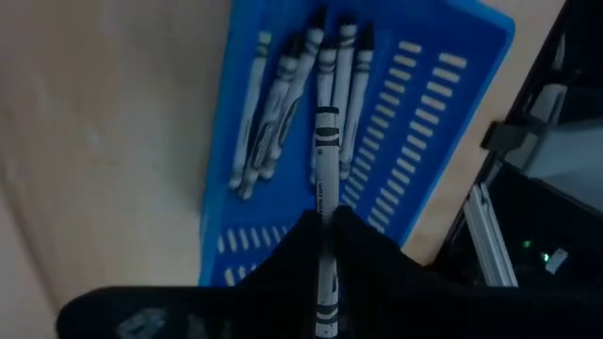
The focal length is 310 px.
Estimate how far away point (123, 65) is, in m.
0.121
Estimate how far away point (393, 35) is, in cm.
16.1
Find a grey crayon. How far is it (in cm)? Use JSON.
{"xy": [287, 62], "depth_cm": 14.3}
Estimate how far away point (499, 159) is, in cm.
28.8
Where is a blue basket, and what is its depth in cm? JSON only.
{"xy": [443, 38], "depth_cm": 14.0}
